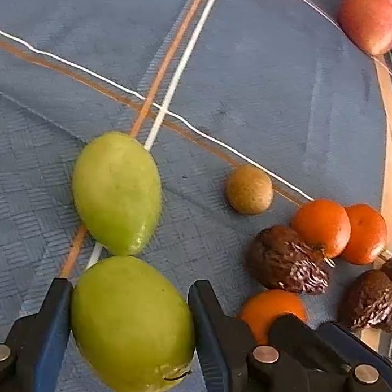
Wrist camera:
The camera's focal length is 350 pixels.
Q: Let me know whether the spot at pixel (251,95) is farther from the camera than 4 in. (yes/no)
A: yes
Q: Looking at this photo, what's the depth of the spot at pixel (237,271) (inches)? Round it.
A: 7 in
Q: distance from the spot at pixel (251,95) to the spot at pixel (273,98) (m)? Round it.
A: 0.02 m
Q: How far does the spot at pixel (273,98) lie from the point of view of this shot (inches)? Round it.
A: 9 in
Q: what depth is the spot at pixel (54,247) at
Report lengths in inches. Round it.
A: 6 in
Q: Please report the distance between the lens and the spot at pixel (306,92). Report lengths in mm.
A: 246 mm
